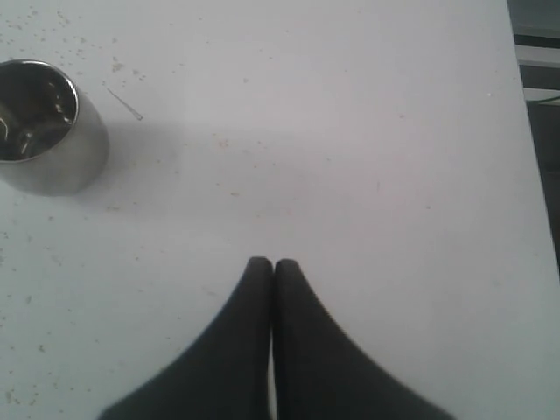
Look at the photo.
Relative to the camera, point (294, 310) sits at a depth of 90 millimetres.
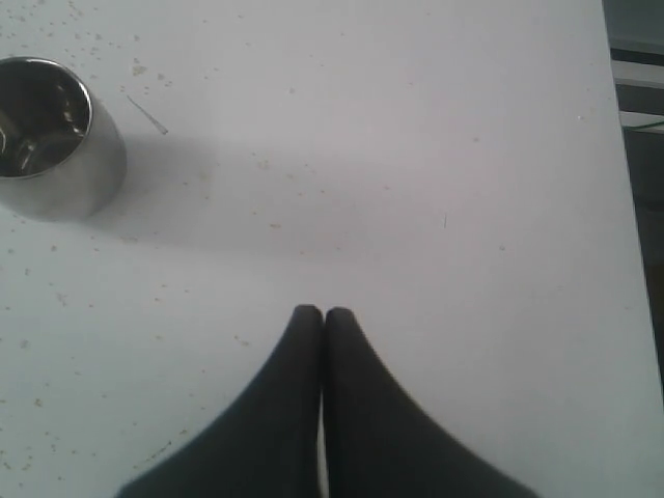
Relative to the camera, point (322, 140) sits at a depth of 377 millimetres.
